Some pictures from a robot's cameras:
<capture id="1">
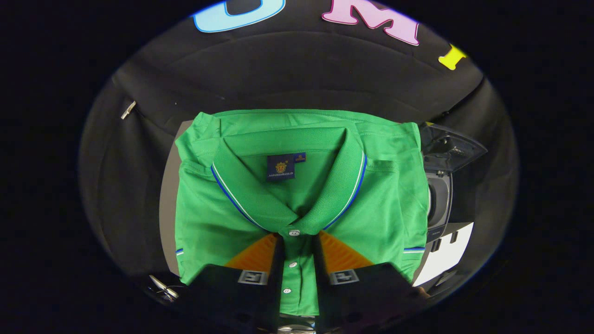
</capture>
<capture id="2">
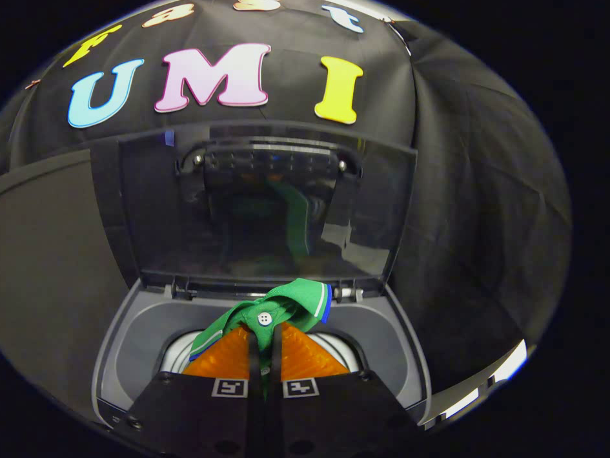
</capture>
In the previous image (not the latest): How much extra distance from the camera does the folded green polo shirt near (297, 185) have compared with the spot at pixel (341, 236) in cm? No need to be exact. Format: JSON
{"result_cm": 3}
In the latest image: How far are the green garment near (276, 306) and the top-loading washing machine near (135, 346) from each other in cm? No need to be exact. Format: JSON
{"result_cm": 24}
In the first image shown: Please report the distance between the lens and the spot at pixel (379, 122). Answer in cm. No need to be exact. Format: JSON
{"result_cm": 21}
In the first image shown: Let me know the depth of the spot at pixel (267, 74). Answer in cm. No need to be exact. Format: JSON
{"result_cm": 45}
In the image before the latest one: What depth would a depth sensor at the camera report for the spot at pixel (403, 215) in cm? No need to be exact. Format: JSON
{"result_cm": 16}
